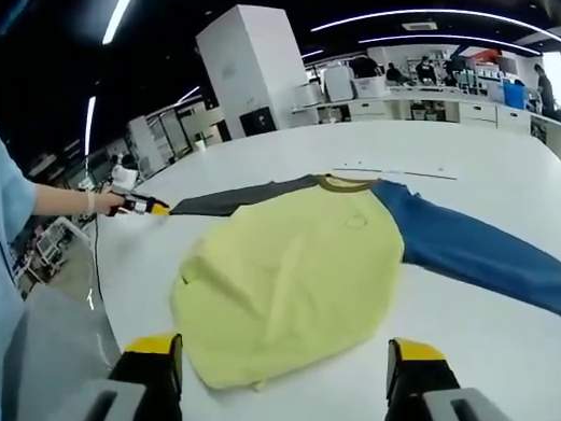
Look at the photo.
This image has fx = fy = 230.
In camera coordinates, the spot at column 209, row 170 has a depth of 0.9 metres.
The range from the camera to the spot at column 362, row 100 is 2.0 metres.
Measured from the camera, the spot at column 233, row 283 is 0.3 metres away.
